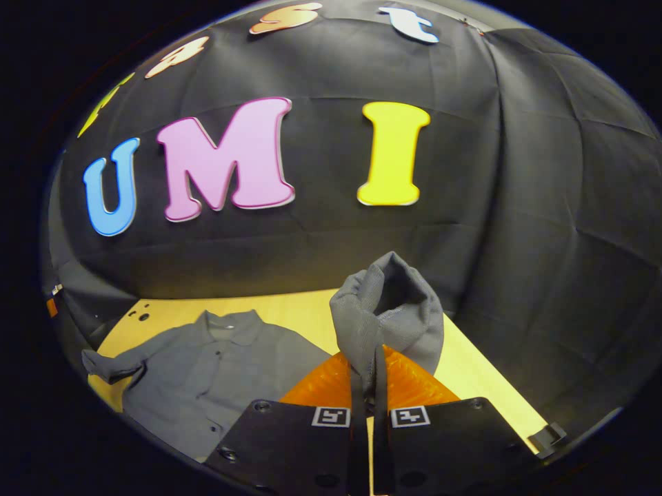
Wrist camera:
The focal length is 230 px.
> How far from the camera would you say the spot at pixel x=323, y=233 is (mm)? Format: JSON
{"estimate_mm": 572}
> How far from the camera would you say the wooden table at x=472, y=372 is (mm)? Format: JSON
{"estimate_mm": 286}
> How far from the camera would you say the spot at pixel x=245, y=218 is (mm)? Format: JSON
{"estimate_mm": 513}
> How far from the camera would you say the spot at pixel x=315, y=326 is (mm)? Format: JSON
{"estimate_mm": 518}
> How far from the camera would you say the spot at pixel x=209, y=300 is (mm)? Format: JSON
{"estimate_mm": 650}
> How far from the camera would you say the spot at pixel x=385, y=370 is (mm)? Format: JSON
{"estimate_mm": 97}
